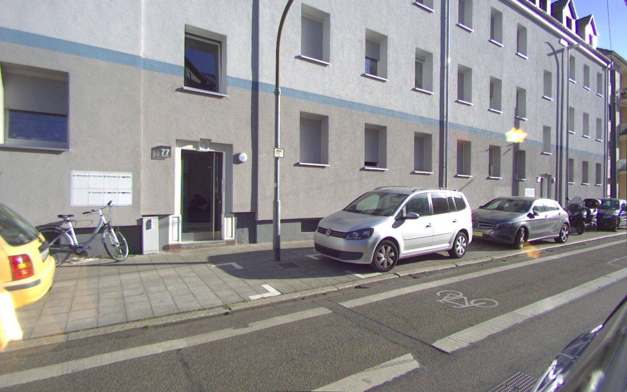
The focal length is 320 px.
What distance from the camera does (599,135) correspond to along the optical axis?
22642 millimetres

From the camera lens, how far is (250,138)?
8655 mm

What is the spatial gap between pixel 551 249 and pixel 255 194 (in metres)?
8.70

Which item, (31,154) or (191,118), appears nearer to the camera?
(31,154)

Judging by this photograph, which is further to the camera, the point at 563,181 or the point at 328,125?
the point at 563,181

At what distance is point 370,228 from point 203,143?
4639mm

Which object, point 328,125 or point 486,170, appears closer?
point 328,125

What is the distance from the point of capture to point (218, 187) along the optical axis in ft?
28.0

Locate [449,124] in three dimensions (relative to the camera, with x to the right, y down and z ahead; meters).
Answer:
(5.64, -2.64, 13.08)

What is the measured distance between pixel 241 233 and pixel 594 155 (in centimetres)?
2514

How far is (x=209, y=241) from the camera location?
8.13m

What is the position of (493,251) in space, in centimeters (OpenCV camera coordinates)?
(490, 152, 861)

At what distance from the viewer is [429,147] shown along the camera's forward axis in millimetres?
12866

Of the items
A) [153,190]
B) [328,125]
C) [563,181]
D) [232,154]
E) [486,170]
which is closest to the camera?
[153,190]

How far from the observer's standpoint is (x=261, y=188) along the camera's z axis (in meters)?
8.80

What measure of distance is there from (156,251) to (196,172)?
677 cm

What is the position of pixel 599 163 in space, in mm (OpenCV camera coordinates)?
(20267, -1908, 22619)

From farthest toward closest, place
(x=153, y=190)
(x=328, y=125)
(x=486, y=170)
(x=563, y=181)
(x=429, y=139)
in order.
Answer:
(x=563, y=181)
(x=486, y=170)
(x=429, y=139)
(x=328, y=125)
(x=153, y=190)

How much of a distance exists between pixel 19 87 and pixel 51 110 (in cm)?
63

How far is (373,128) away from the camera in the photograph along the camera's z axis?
452 inches

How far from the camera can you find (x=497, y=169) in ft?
51.7

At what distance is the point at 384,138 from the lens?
11458 millimetres

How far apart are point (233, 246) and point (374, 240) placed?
378cm
